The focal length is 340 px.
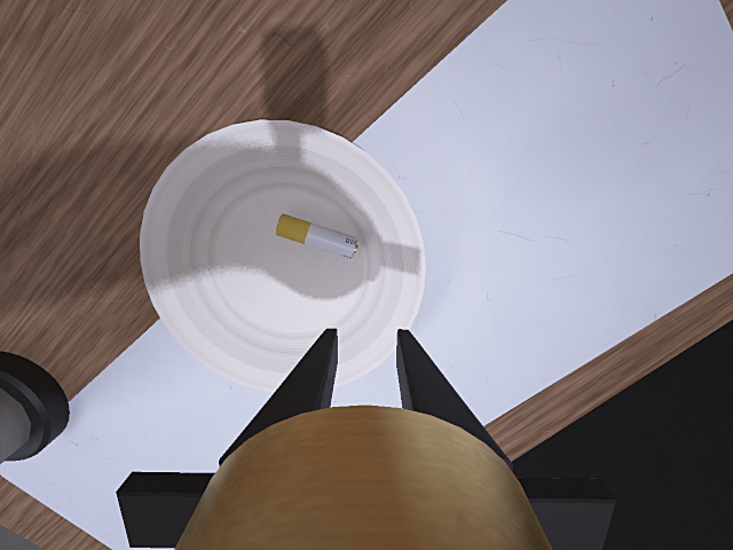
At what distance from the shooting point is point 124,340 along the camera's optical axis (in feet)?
0.84

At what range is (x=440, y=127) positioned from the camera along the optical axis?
0.674ft

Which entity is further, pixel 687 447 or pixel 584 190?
pixel 687 447

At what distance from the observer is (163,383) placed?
0.27 meters

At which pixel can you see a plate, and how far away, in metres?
[267, 279], 0.233 metres

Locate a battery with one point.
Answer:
(316, 236)

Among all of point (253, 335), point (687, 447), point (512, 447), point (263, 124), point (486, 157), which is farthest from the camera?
point (687, 447)

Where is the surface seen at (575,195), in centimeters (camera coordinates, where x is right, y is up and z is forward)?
(13.3, 5.1, 21.6)

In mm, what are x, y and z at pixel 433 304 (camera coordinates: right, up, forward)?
(48, -21, 241)

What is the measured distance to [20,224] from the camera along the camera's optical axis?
228 millimetres

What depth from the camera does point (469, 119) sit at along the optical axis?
0.20 m

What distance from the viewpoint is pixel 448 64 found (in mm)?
195

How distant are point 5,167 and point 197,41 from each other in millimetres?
151

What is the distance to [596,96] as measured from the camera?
0.652 ft

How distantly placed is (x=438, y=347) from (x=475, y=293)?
0.161ft

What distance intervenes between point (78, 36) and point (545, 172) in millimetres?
286

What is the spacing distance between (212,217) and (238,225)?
16mm

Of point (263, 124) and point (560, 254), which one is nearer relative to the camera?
point (263, 124)

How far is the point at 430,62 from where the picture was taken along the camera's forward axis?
0.20m
